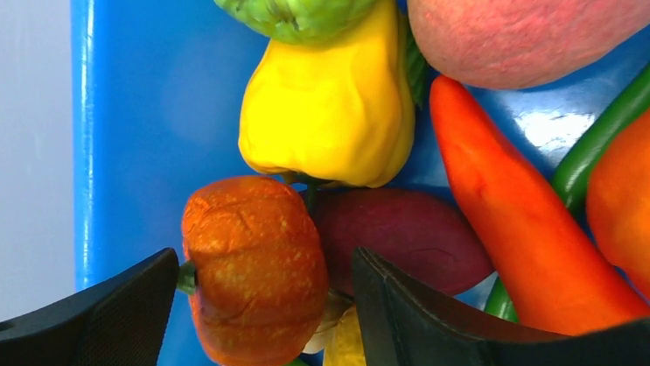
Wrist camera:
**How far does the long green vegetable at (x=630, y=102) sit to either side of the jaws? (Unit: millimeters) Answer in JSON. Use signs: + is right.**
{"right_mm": 119}

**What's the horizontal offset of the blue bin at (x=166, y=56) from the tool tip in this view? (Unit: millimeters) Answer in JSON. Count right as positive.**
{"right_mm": -39}

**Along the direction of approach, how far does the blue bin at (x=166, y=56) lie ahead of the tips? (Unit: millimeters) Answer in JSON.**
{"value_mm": 62}

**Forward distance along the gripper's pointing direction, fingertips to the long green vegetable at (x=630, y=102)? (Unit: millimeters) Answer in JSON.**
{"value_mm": 21}

